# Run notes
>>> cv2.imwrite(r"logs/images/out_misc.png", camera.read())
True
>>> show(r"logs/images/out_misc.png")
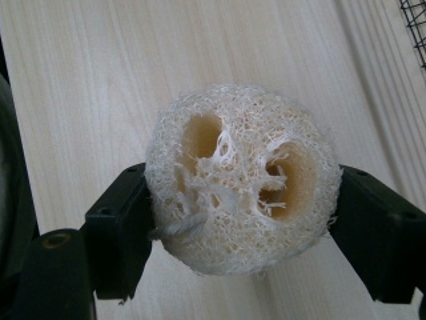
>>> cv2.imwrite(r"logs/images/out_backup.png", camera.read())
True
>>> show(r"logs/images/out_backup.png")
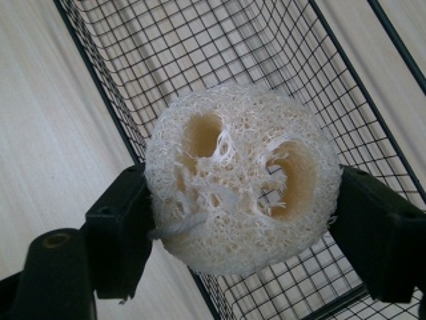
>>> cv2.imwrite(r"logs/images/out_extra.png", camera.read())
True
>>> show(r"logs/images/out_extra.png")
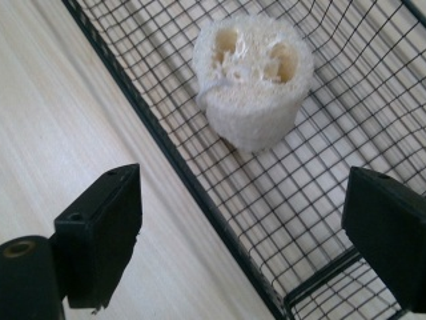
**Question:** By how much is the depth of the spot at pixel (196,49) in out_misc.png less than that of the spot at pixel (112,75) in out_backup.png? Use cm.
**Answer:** 6.8

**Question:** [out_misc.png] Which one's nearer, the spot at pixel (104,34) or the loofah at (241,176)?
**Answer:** loofah at (241,176)

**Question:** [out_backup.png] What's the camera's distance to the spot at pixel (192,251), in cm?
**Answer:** 7.5

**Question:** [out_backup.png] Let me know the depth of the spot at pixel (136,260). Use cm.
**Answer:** 7.6

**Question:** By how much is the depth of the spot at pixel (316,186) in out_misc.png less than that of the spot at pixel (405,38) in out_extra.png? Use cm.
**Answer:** 13.9

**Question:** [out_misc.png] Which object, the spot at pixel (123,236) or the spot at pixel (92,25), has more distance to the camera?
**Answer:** spot at pixel (92,25)

